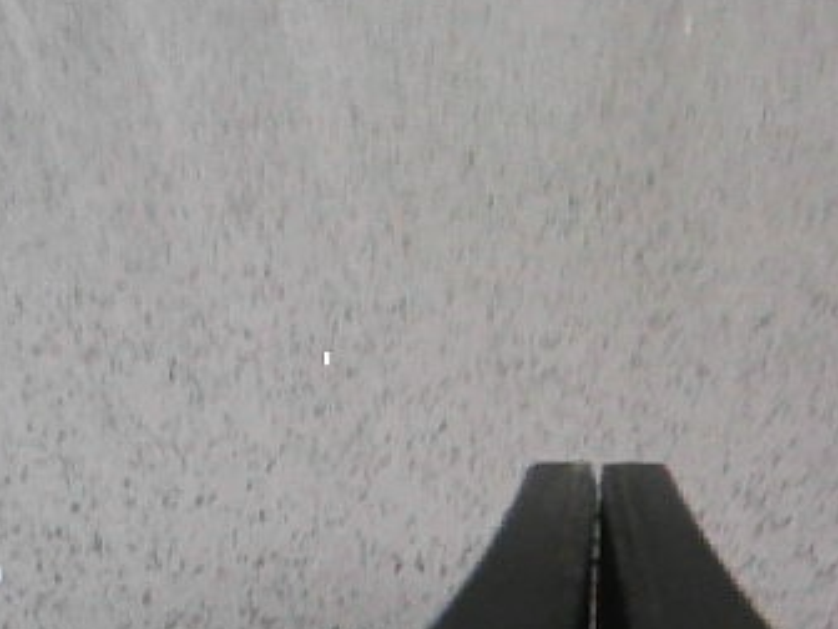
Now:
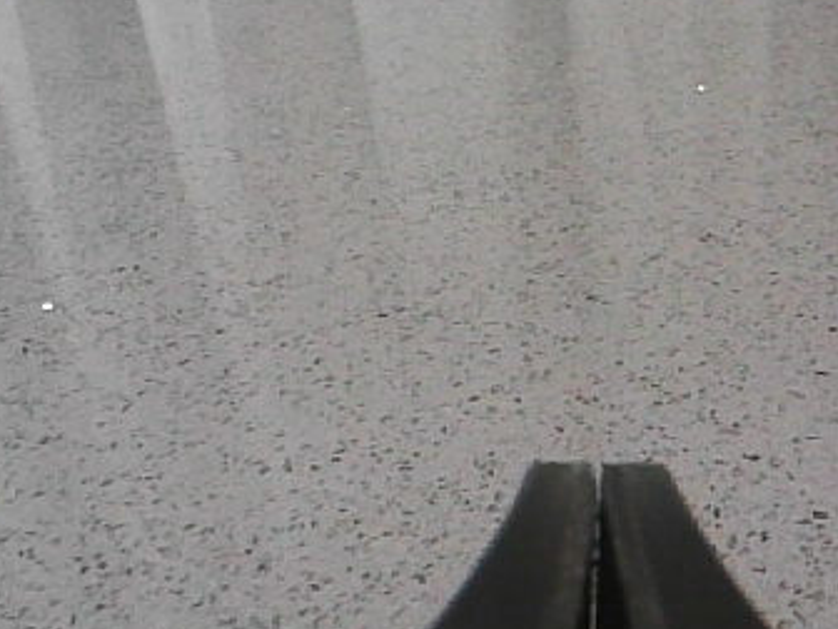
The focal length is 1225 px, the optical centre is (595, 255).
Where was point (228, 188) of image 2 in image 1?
[344, 152]
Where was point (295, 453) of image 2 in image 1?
[421, 534]
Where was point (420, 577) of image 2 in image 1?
out of view
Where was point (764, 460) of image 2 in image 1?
out of view
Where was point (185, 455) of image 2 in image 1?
[322, 523]
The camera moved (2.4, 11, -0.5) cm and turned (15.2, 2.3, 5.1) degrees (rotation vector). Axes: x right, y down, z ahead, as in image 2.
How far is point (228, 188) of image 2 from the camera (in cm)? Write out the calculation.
In image 1: (344, 152)
Lens distortion: small
With the camera's turn undone = (344, 152) rotated by (-15.2, -2.3, -5.1) degrees = (294, 506)
Parallax in y = 506 - 188 = 318 px
Pixels from centre = 506 - 255 = 251 px
Depth = (focal length * move down - pixels from centre * move ahead) / parallax = (1225 * 11 - 251 * (-0.5)) / 318 = (13475 - (-125.5)) / 318 = 13600.5 / 318 = 42.8 cm
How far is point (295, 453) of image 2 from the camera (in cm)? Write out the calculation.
In image 1: (421, 534)
Lens distortion: small
With the camera's turn undone = (421, 534) rotated by (-15.2, -2.3, -5.1) degrees = (393, 929)
Parallax in y = 929 - 453 = 476 px
Pixels from centre = 929 - 255 = 674 px
Depth = (focal length * move down - pixels from centre * move ahead) / parallax = (1225 * 11 - 674 * (-0.5)) / 476 = (13475 - (-337)) / 476 = 13812 / 476 = 29.0 cm
